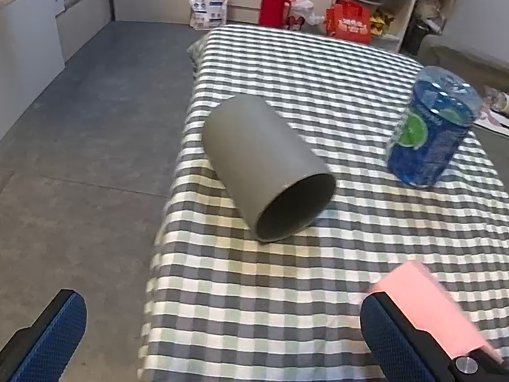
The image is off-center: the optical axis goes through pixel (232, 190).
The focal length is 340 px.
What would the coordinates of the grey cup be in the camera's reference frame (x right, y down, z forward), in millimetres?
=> (30, -19, 215)
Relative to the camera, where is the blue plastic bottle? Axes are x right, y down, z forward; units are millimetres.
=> (188, -62, 250)
